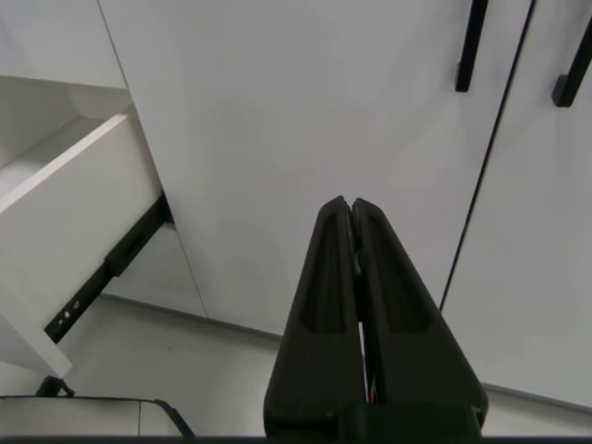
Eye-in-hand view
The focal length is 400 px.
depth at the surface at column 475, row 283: 0.458 m
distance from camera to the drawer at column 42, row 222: 0.418 m
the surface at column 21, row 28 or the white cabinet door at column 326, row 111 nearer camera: the white cabinet door at column 326, row 111
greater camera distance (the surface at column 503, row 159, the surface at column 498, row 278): the surface at column 498, row 278
